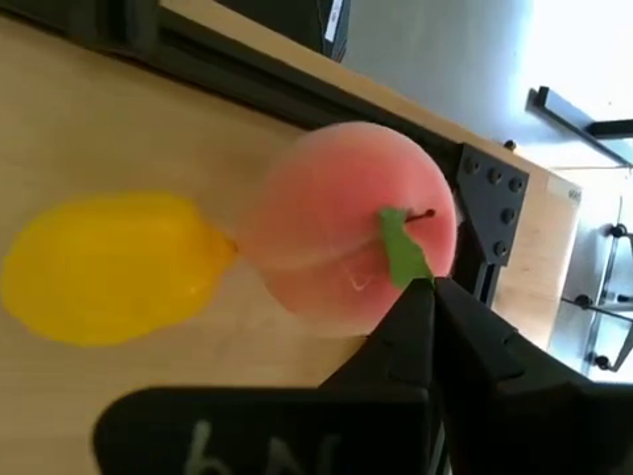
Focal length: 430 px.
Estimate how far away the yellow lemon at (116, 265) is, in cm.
13.7
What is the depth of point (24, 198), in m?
0.15
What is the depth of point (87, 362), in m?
0.16
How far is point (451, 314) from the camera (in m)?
0.09
